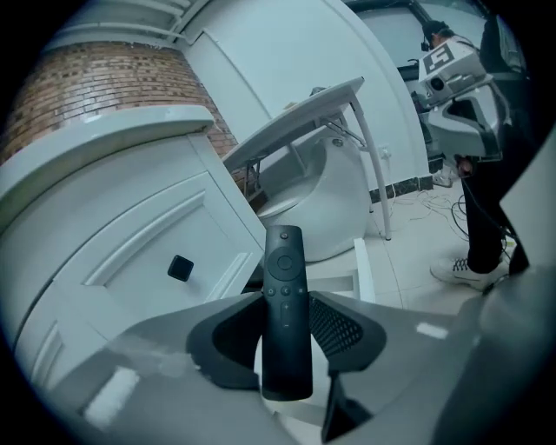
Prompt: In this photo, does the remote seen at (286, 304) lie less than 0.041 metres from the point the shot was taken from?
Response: No

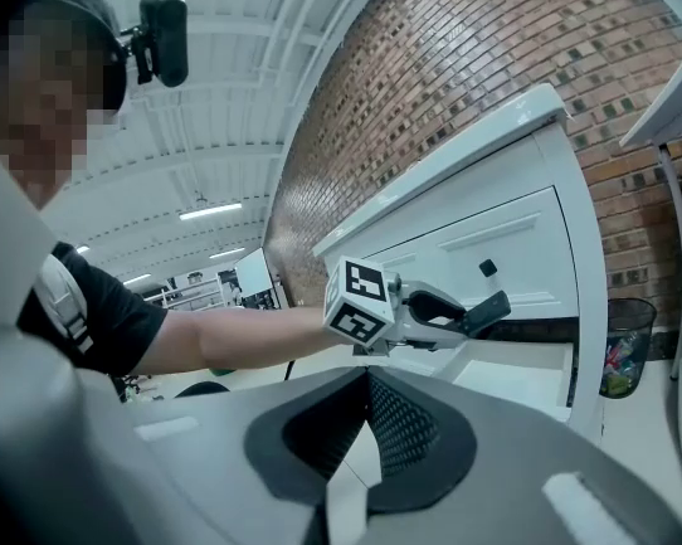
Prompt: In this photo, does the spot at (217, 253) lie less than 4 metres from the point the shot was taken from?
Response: No

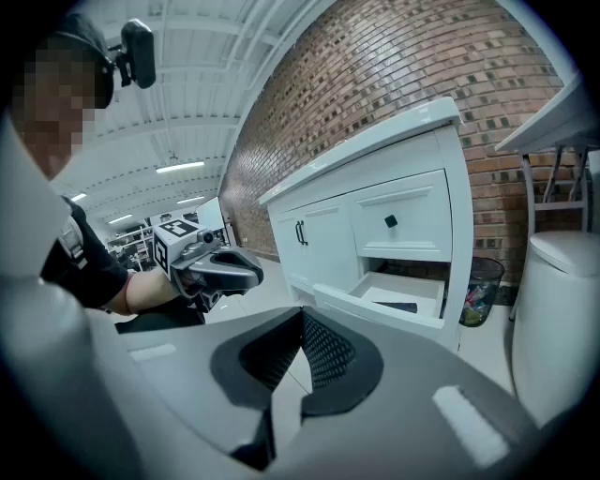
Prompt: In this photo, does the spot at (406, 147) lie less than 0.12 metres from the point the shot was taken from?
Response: No

